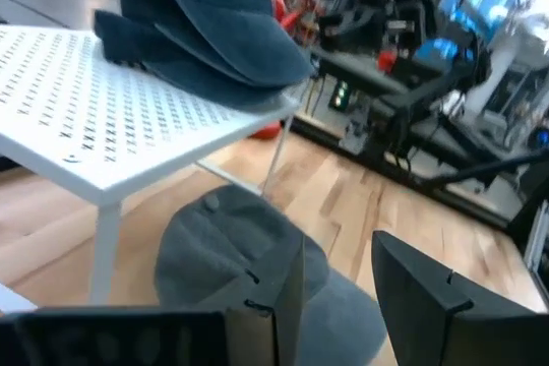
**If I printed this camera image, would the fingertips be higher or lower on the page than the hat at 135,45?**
Lower

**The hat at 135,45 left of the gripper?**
Yes

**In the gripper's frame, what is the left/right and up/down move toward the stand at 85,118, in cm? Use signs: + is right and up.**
-15.6, 2.4

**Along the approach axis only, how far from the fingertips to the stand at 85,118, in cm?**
11.8

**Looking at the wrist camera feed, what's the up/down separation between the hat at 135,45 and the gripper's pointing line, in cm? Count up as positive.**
7.5

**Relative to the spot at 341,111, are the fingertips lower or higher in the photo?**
Lower

